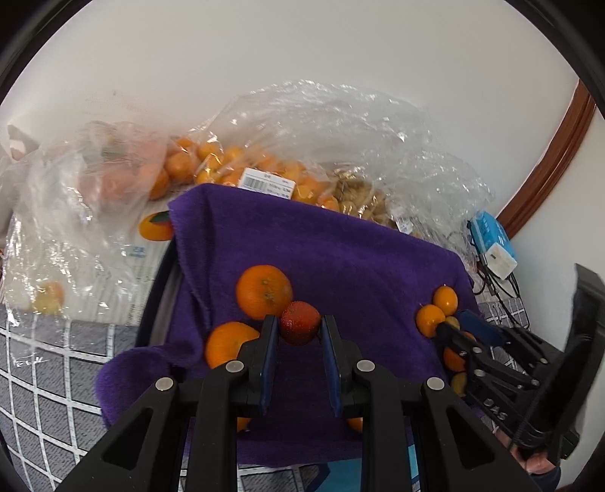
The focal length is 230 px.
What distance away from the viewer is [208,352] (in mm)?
125

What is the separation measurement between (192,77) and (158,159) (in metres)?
0.13

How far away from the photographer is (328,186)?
262 mm

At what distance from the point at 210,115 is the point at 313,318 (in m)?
0.29

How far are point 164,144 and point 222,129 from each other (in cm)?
6.5

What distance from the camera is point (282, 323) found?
0.372 feet

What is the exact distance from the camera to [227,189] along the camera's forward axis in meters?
0.20

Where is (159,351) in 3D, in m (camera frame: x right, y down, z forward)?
(-0.078, 0.050, 0.107)

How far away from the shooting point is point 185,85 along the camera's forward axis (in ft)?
0.67

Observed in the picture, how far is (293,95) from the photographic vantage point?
19.3 cm

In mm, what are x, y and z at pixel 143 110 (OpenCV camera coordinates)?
(-212, -208, 213)

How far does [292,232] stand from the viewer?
220 millimetres

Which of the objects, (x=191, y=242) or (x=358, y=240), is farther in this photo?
(x=358, y=240)

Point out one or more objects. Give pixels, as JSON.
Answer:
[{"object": "plain white wall", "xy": [303, 57]}]

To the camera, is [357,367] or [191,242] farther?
[191,242]

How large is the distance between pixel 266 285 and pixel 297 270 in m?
0.06

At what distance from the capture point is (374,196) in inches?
10.32

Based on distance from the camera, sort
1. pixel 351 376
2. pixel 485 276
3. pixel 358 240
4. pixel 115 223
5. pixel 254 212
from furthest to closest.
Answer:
1. pixel 485 276
2. pixel 358 240
3. pixel 254 212
4. pixel 115 223
5. pixel 351 376
